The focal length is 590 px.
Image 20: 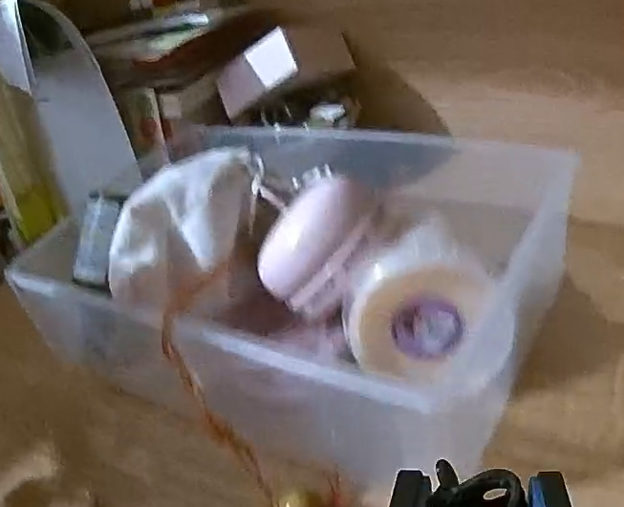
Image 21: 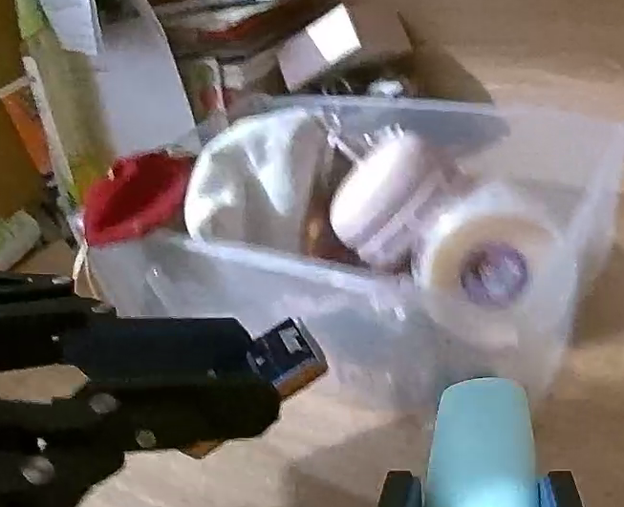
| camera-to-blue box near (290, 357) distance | 0.173 m |
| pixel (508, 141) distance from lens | 0.303 m |
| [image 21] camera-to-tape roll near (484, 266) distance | 0.236 m |
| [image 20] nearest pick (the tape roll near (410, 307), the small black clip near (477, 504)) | the small black clip |
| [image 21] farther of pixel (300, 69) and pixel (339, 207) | pixel (300, 69) |
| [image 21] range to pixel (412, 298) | 0.186 m |
